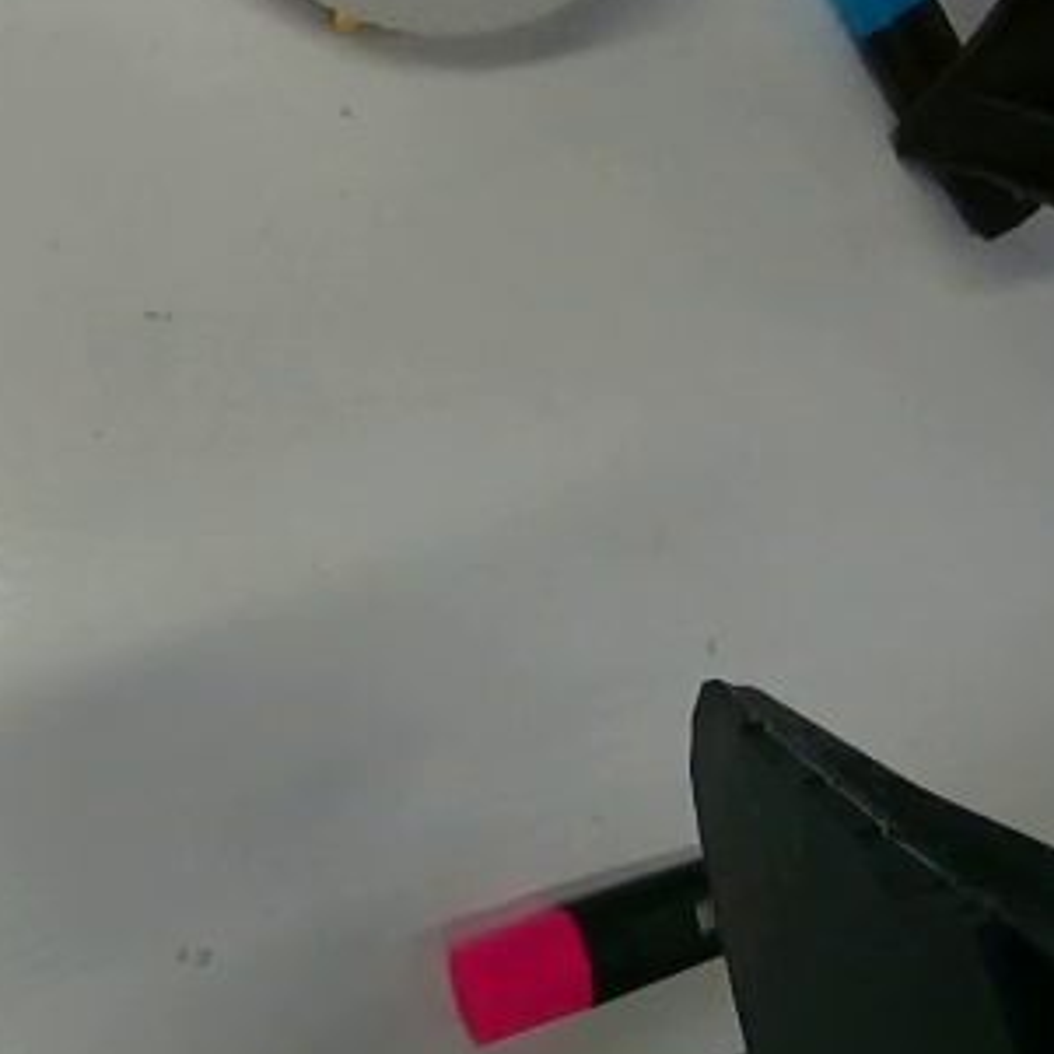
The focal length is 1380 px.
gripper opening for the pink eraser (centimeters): 2.5
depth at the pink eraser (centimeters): 34.6
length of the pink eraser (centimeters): 3.6
